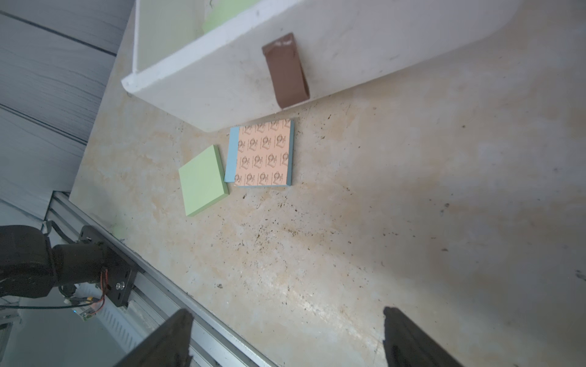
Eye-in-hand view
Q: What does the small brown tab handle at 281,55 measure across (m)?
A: ~0.019 m
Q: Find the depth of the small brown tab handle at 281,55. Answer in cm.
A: ~12.0 cm
